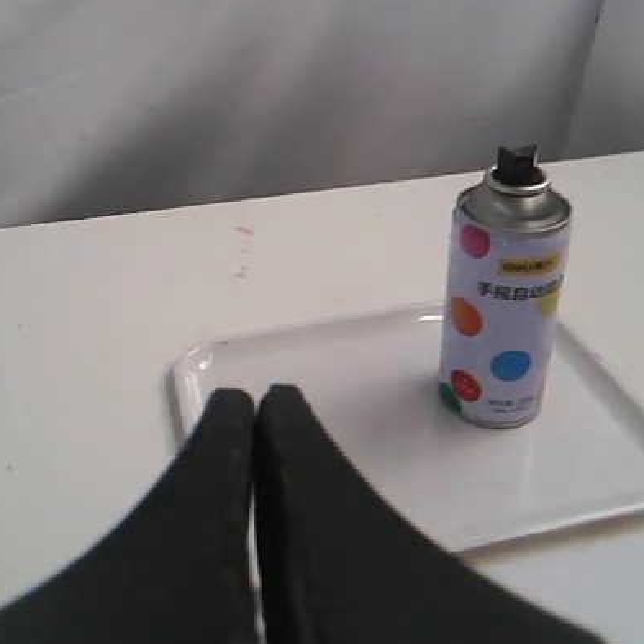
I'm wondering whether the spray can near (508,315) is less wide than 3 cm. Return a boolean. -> false
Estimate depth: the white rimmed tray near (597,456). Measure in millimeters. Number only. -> 454
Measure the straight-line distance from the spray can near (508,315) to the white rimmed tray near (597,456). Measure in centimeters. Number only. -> 9.9
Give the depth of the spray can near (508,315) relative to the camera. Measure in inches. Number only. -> 17.1
